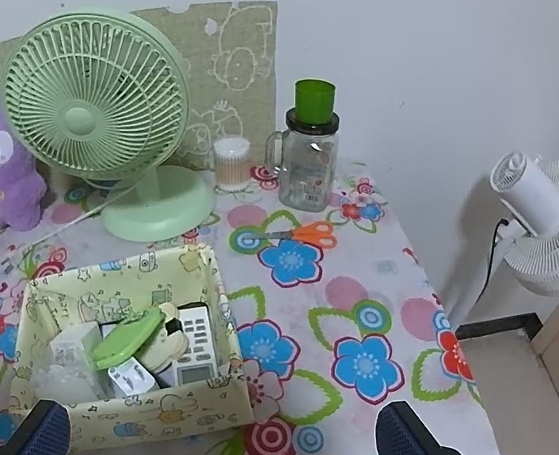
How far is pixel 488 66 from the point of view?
64.2 centimetres

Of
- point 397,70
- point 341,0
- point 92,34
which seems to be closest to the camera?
point 92,34

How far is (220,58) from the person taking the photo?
56.7 cm

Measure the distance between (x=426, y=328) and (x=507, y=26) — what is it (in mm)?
573

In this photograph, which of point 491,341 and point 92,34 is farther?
point 491,341

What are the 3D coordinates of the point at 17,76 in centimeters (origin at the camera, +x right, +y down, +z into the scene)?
(-26.1, -17.1, 33.6)

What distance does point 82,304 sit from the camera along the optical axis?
0.372m

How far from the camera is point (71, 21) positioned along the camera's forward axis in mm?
311

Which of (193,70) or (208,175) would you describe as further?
(208,175)

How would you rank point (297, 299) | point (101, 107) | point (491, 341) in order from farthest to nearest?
1. point (491, 341)
2. point (297, 299)
3. point (101, 107)

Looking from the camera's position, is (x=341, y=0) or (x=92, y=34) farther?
(x=341, y=0)

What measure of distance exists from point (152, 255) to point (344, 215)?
0.314 meters

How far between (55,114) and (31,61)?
0.064 metres

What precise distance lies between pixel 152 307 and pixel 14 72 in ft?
0.990

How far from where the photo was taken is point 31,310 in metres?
0.326

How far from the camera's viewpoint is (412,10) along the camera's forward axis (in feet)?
1.844

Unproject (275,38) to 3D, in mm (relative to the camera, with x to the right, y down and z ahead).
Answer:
(2, -287, 564)

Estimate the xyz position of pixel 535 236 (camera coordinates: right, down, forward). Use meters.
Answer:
(0.501, -0.005, 0.674)

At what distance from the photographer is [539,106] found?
708mm

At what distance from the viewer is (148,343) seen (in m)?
0.370

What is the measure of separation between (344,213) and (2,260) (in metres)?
0.521

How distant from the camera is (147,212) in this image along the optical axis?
551mm

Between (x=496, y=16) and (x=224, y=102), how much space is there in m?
0.517
